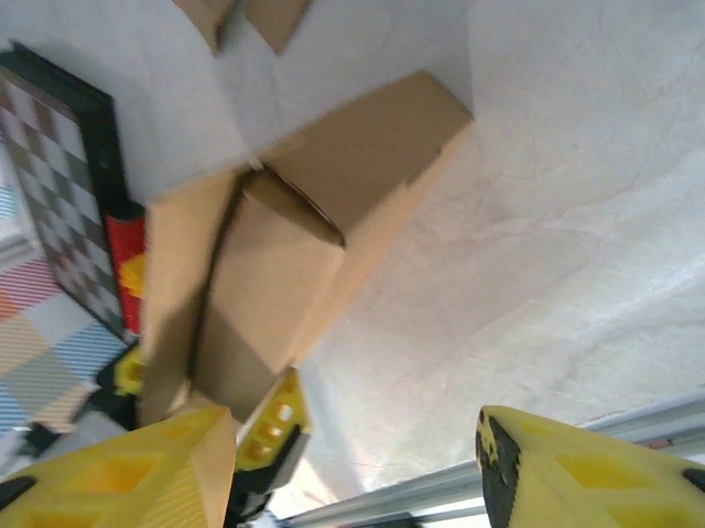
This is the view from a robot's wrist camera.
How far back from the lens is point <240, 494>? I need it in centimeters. About 20.4 cm
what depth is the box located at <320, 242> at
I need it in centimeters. About 13.9 cm
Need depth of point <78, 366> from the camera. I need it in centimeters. About 77.7 cm
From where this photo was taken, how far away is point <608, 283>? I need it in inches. About 9.3 in
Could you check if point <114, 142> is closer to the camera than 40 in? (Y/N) Y
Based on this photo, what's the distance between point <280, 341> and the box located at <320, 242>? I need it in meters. About 0.055 m
